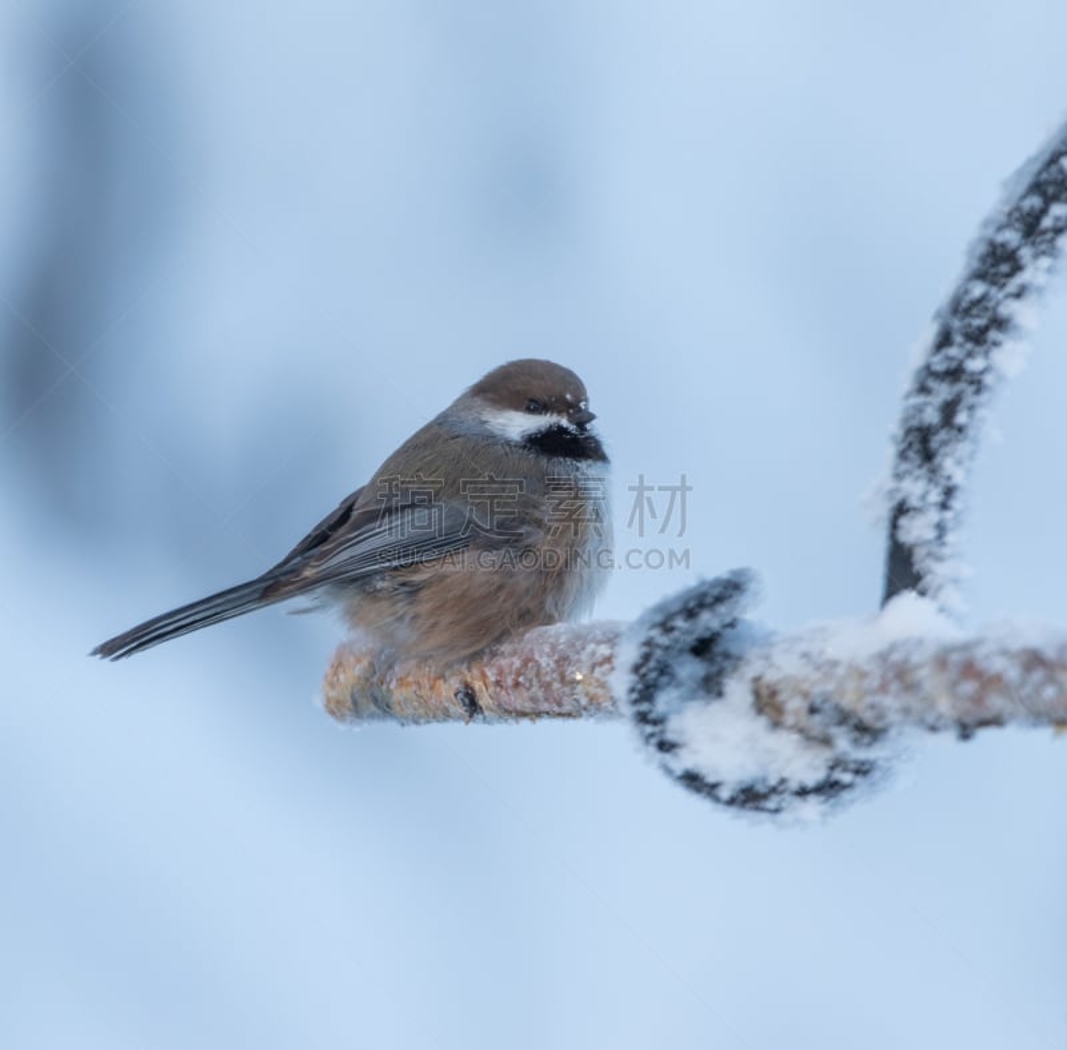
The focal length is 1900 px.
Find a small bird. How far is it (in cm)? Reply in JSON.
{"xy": [448, 531], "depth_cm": 44.5}
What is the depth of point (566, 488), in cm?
45.0
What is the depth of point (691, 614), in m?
0.27
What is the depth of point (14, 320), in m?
0.54
